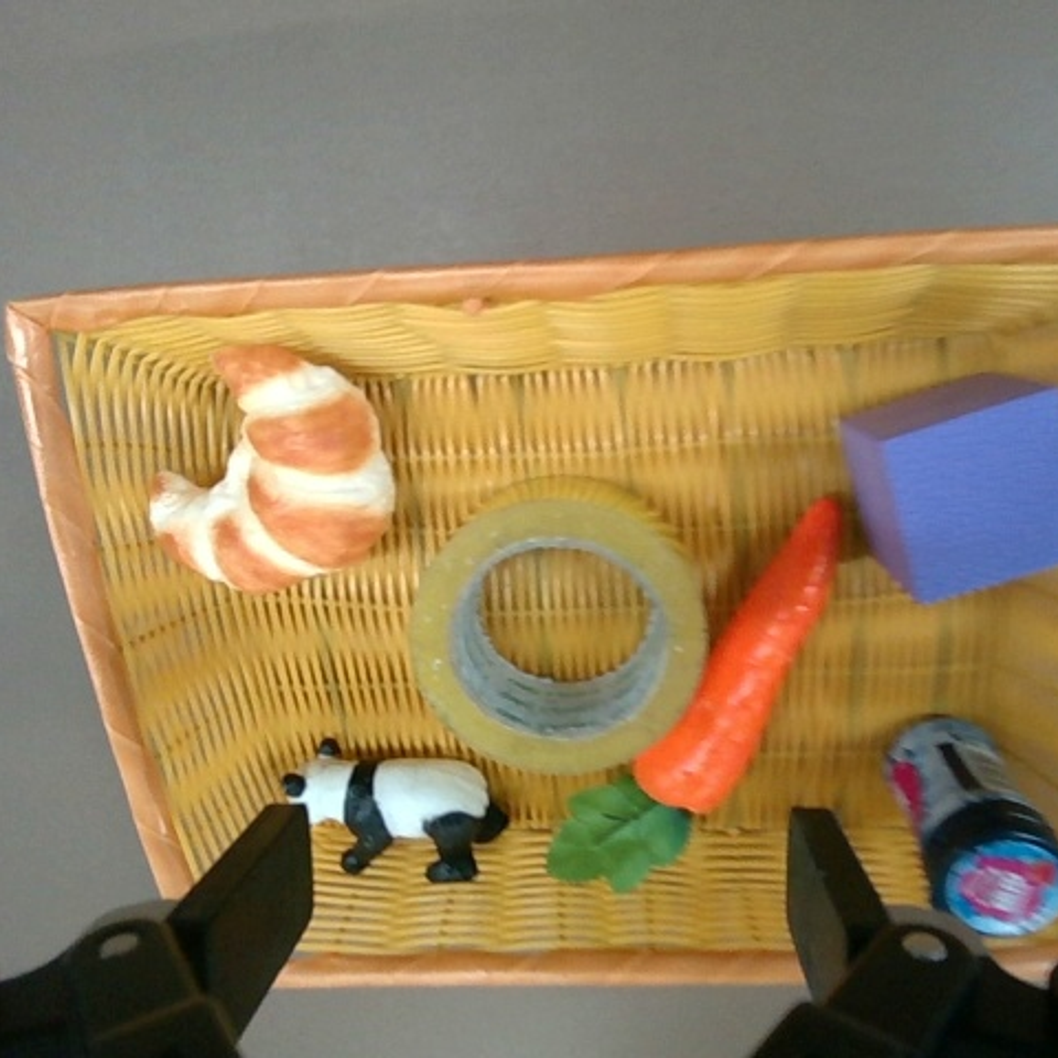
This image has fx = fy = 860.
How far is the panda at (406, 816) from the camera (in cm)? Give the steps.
True size ≈ 9.2 cm
Edges: (289, 799), (498, 831)
Size in the image = √((498 - 289)² + (831 - 799)²) = 211 px
Depth = focal length × true size / size in the image = 860 × 9.2 / 211 = 37.5 cm
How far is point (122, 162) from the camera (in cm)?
33.3
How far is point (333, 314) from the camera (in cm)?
29.3
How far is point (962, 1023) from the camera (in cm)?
9.6
